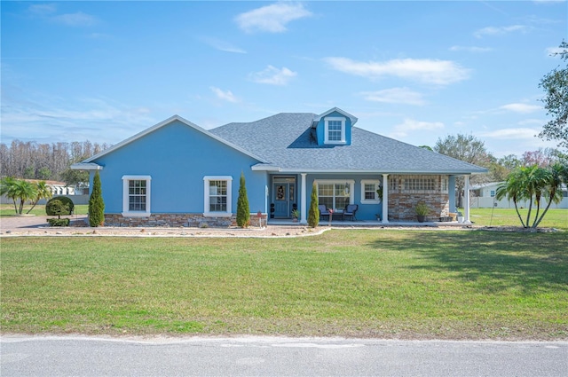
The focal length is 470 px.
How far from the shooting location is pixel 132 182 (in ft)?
71.6

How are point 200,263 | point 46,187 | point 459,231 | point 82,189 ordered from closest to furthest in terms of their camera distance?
point 200,263
point 459,231
point 46,187
point 82,189

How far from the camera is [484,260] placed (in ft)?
38.7

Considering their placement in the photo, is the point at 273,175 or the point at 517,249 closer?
the point at 517,249

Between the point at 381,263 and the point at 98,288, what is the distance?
6227 mm

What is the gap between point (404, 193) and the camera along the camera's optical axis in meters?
24.8

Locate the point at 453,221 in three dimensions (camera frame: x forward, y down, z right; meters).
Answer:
(24.70, 1.74, 8.99)

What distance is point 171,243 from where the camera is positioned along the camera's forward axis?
1483cm

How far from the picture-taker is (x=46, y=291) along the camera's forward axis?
8148 mm

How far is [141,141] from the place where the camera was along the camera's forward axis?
21.7 metres

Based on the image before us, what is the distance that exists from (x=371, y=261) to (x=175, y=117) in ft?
43.1

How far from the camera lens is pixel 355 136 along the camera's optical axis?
89.0ft

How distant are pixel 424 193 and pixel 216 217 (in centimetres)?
1112

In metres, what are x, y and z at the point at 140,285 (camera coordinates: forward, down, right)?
(8.67, 1.80, -2.66)

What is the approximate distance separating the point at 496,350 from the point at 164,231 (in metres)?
14.9

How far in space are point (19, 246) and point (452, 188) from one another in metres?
20.9

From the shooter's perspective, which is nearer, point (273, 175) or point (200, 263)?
point (200, 263)

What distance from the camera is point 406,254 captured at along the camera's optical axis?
12.8 metres

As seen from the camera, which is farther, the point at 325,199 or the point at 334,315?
the point at 325,199

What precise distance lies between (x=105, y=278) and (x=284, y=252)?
511 cm

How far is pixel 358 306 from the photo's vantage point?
7.36 m

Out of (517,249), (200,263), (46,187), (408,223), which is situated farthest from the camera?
(46,187)

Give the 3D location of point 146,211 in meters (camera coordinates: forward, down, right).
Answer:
(21.59, 1.07, -6.34)
